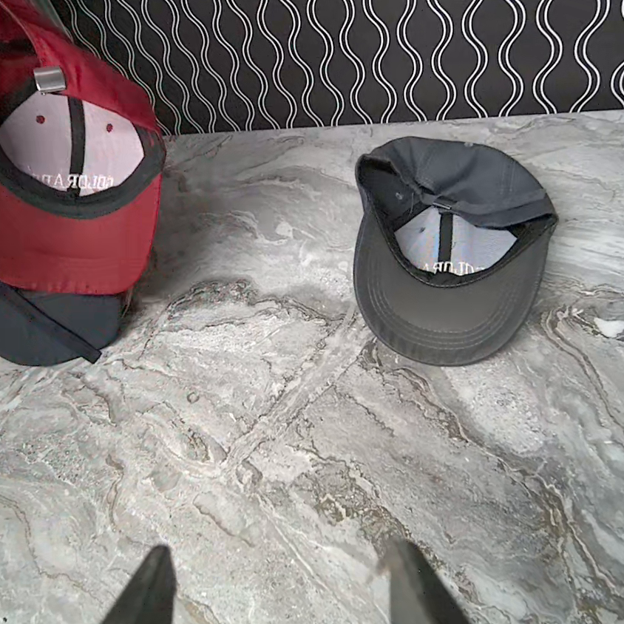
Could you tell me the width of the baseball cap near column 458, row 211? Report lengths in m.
0.169 m

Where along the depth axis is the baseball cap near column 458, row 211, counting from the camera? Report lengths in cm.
52.0 cm

